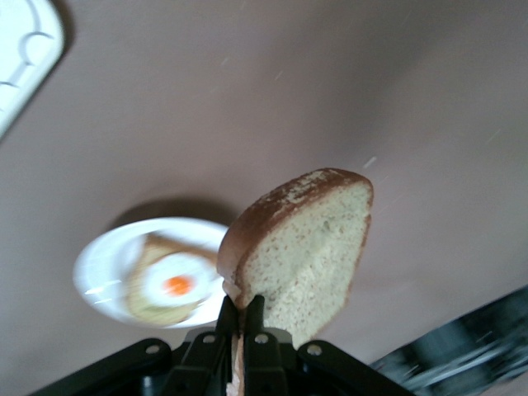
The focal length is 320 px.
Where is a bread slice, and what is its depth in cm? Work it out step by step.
Pixel: (292, 251)
Edge pixels: (265, 298), (350, 173)
Size in pixels = √((350 − 265)² + (298 − 173)²) = 151 px
Physical size ≈ 8.1 cm
Distance from the camera = focal length × physical size ÷ size in pixels = 320 × 8.1 ÷ 151 = 17.2 cm
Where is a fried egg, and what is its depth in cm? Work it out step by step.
Pixel: (180, 280)
Edge pixels: (144, 279), (214, 279)
Size in pixels = 214 − 144 = 70 px
Physical size ≈ 8.6 cm
Distance from the camera = focal length × physical size ÷ size in pixels = 320 × 8.6 ÷ 70 = 39.3 cm
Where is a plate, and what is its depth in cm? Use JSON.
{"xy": [105, 263], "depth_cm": 38.6}
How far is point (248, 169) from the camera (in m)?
0.352
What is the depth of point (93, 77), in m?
0.271
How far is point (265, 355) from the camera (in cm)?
10.7
